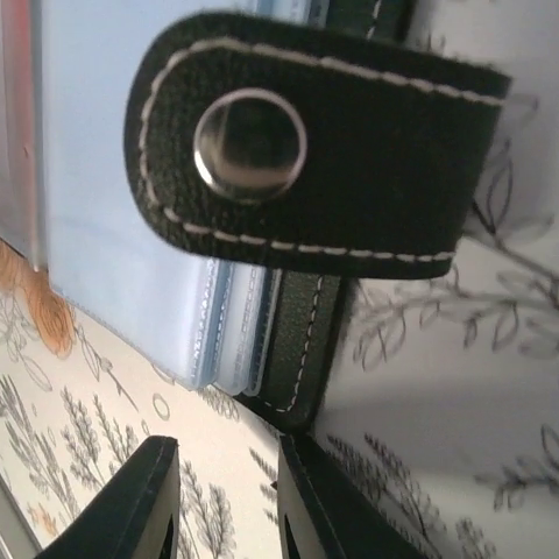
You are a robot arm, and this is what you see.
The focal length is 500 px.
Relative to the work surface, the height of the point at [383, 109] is 21 mm.
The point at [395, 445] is 0 mm above the work surface.
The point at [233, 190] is 32 mm above the work surface.
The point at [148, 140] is 37 mm above the work surface.
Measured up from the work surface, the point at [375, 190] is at 21 mm.
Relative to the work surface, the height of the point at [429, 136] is 17 mm.
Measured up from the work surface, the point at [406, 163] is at 19 mm.
